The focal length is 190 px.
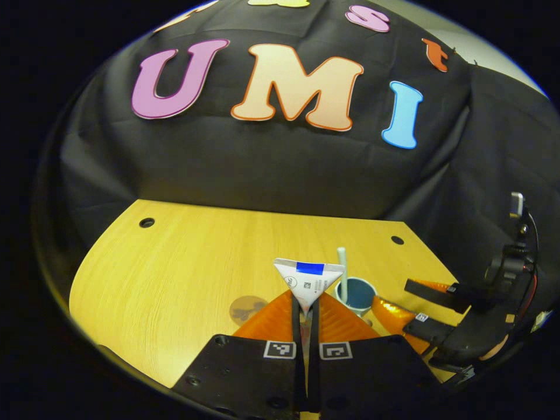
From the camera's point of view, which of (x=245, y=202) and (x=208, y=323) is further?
(x=245, y=202)

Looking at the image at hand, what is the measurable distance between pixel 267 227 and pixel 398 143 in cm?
52.9

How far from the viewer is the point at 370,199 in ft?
2.04

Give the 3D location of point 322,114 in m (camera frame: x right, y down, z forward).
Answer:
(0.106, -0.298, 0.441)

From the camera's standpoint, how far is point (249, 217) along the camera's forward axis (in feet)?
1.94

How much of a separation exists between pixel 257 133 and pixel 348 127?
0.26 m

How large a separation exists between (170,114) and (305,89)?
1.247ft

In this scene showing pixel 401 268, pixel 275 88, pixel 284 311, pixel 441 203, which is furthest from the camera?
pixel 441 203

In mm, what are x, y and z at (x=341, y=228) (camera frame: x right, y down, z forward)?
(208, 73, 606)

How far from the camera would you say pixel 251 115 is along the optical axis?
1.420 ft

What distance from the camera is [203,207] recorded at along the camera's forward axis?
0.60 meters

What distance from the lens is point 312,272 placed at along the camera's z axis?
124 millimetres

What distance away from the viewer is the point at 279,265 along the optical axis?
0.13 metres

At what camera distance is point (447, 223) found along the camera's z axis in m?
0.54

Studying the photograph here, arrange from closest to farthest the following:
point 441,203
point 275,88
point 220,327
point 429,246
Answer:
point 220,327 → point 275,88 → point 441,203 → point 429,246

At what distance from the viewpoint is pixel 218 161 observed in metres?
0.51

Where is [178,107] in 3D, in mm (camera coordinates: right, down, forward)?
(-291, -315, 384)

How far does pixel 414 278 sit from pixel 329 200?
1.322ft

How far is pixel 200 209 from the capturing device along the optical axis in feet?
1.92

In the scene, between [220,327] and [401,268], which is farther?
[401,268]

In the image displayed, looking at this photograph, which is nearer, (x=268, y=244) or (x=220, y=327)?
(x=220, y=327)

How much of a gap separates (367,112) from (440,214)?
0.54 m

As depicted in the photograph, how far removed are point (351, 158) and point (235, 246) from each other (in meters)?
0.45
